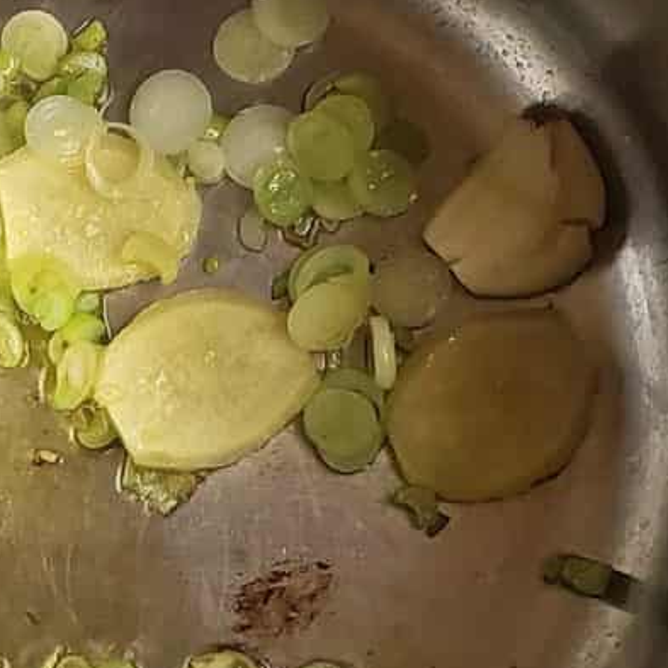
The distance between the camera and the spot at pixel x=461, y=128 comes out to 53.2 cm.
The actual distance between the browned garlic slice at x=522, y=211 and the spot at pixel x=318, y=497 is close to 6.4 cm.
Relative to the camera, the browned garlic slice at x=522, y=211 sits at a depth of 51.8 cm.
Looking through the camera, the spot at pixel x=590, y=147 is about 52.3 cm away.
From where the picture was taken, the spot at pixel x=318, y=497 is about 51.8 cm away.
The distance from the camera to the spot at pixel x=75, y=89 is 52.1 cm.
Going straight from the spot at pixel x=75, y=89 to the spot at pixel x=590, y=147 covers 9.6 cm.
